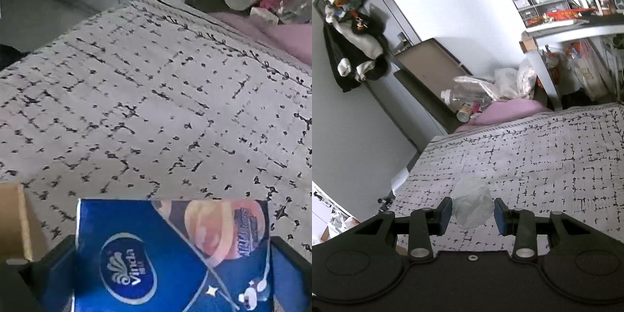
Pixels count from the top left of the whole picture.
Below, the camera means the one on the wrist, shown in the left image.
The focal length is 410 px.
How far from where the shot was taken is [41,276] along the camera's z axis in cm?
10.4

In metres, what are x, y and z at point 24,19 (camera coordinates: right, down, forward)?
(-0.495, -0.504, 1.393)

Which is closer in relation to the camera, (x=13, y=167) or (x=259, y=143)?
(x=13, y=167)

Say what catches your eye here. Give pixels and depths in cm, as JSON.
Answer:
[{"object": "patterned bedspread", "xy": [179, 111], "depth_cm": 46.5}, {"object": "blue tissue pack", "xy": [172, 267], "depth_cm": 12.8}]

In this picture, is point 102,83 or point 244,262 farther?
point 102,83

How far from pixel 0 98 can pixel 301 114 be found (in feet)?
1.199

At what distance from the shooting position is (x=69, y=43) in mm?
521

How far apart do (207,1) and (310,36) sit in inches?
8.22

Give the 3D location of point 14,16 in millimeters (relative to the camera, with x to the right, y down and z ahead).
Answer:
(-536, -521, 1393)

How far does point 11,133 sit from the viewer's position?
0.416 meters

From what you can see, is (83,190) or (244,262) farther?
(83,190)

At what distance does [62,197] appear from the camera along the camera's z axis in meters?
0.375

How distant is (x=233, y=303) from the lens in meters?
0.124

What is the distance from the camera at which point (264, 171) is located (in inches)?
16.70

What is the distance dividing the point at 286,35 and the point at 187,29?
0.181m

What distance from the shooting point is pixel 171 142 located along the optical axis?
0.438 m

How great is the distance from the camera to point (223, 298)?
0.125 m

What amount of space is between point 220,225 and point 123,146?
0.982ft
